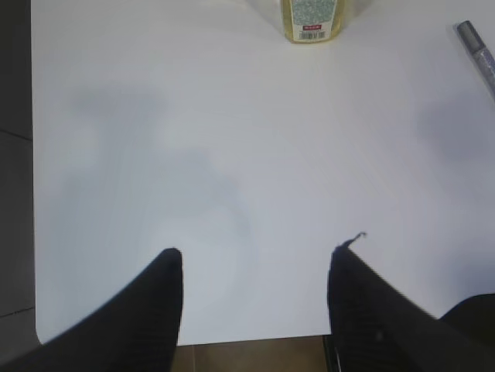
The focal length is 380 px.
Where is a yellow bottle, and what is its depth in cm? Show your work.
Pixel: (312, 21)
Endpoints: (283, 21), (342, 21)
Size in the image = 342 − 283 = 59 px
Actual size ≈ 5.9 cm
Distance from the camera = focal length × actual size / size in the image = 380 × 5.9 / 59 = 38.0 cm
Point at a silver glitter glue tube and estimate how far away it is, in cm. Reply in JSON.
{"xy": [476, 48], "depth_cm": 38.0}
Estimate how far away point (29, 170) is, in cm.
43.2
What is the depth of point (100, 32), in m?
0.448
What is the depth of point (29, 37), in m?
0.459
